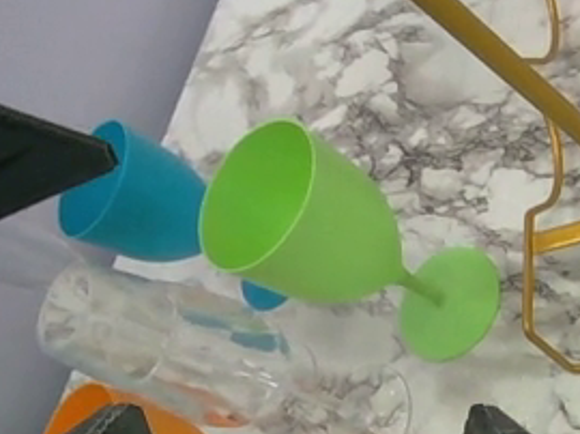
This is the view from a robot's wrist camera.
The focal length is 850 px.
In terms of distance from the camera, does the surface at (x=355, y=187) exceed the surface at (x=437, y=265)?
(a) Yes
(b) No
b
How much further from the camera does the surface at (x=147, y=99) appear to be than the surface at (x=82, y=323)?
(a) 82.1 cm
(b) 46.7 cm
b
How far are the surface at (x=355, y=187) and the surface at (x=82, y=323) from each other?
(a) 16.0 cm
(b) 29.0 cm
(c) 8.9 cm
a
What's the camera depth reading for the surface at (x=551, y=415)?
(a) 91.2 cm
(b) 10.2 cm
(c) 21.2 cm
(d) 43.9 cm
d
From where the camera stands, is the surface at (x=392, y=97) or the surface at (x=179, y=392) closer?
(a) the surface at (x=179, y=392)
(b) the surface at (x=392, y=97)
a
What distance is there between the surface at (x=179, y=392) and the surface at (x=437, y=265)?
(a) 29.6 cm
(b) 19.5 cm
b
